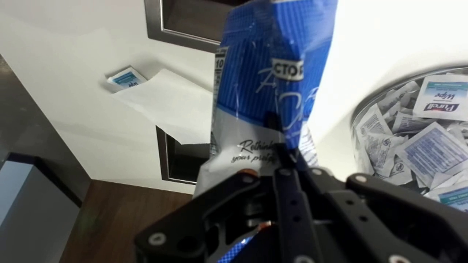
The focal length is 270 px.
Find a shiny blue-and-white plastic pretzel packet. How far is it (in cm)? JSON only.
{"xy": [272, 52], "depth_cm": 12.8}
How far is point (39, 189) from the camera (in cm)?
292.9
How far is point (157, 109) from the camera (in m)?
0.43
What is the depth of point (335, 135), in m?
0.47
